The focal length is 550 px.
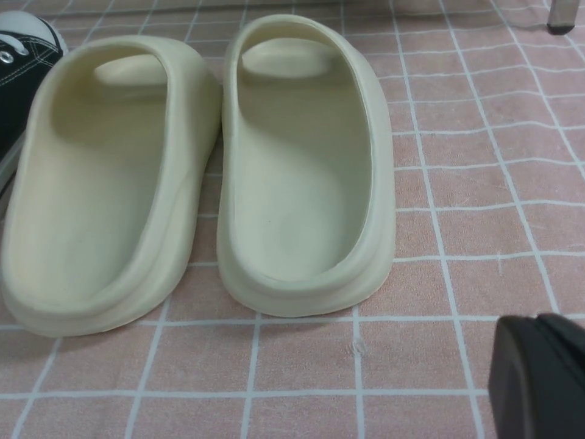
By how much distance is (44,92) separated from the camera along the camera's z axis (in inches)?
13.26

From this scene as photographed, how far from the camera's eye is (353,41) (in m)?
0.50

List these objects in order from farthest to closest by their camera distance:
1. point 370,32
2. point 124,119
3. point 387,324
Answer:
point 370,32
point 124,119
point 387,324

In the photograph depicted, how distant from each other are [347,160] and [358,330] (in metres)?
0.12

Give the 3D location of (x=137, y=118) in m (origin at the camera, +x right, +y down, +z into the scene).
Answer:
(-0.108, -0.071, 0.393)

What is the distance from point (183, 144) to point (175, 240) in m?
0.07

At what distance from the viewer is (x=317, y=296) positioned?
0.26 meters

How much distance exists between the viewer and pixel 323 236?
291 mm

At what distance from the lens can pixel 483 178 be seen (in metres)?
0.34

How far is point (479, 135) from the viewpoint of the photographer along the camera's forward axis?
1.235 feet

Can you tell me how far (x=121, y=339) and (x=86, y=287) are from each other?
32 mm

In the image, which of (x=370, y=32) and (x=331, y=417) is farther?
(x=370, y=32)

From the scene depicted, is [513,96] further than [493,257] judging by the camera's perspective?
Yes

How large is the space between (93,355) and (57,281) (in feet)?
0.14

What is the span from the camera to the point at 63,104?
35.5 cm

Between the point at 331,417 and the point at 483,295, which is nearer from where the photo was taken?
the point at 331,417

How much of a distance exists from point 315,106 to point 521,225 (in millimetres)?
164

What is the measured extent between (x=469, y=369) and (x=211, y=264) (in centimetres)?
14.6

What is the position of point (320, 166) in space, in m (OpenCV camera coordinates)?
(0.017, -0.032, 0.338)

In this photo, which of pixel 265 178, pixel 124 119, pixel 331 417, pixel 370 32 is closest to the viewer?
pixel 331 417

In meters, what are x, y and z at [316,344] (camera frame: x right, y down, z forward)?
(0.012, 0.060, 0.264)

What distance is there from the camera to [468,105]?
40.5 centimetres

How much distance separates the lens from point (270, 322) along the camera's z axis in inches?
10.85
